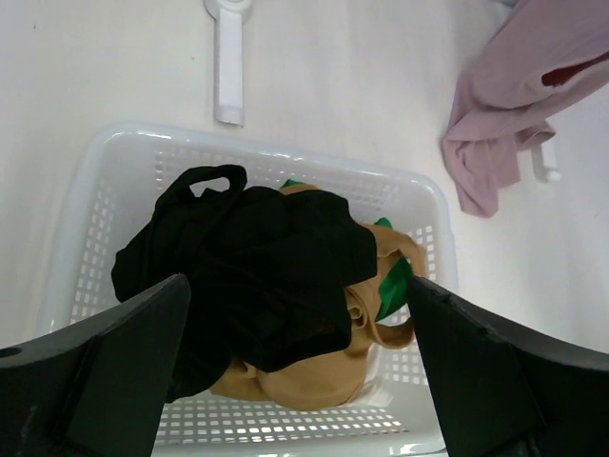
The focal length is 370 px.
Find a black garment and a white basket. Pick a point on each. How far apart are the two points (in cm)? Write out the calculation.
Black garment: pixel (267, 257), depth: about 26.6 cm
White basket: pixel (131, 161), depth: about 32.3 cm
Gap in the image plane: about 14.9 cm
Depth gap = 32.3 - 26.6 = 5.7 cm
Total distance = sqrt(gap in the image plane^2 + depth gap^2) = sqrt(14.9^2 + 5.7^2) = 16.0 cm
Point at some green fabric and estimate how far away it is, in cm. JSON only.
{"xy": [394, 288], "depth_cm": 37.7}
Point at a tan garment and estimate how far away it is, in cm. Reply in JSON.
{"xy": [328, 380], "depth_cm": 32.5}
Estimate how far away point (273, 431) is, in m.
0.308
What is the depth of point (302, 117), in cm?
49.2
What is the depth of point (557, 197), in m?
0.610
